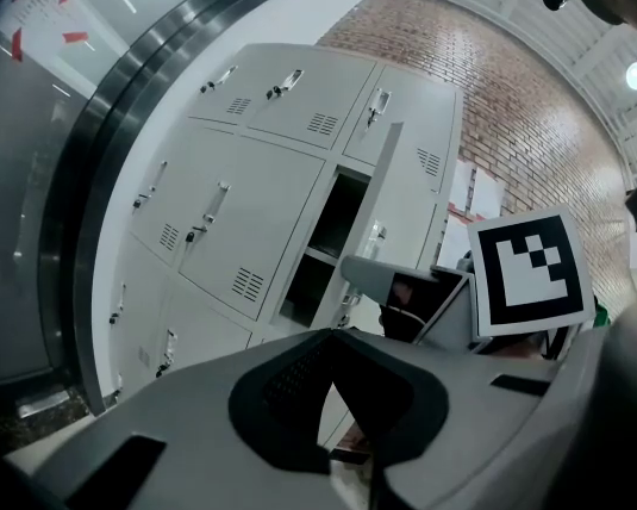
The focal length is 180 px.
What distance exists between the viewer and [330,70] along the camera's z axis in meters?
0.404

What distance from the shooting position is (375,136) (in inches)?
15.24

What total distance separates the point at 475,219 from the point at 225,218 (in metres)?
1.111

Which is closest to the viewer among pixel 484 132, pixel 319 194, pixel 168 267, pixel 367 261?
pixel 367 261

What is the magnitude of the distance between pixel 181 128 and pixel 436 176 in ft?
2.682

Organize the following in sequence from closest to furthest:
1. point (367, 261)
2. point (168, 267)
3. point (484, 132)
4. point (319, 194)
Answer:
point (367, 261), point (319, 194), point (168, 267), point (484, 132)

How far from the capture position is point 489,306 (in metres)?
0.064

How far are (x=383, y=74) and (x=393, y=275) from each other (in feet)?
2.181

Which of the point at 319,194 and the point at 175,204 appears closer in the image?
the point at 319,194

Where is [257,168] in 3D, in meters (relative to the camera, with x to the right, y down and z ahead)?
(-0.158, -0.217, 0.417)

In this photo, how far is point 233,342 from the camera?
1.362 ft

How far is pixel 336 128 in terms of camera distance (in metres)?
0.398

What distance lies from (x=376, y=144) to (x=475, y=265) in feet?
1.397

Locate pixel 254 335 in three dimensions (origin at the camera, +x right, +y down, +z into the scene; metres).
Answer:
(-0.155, 0.194, 0.410)

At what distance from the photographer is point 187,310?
43.0 cm

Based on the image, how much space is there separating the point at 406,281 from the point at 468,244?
0.946 meters

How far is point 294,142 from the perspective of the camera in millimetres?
409

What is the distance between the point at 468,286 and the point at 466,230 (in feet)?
3.134

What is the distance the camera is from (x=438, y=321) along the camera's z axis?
8.4 cm

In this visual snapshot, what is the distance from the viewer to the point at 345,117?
1.300ft

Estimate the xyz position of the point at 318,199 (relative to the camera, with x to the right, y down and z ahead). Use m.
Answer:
(-0.001, -0.127, 0.399)

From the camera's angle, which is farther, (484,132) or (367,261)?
(484,132)
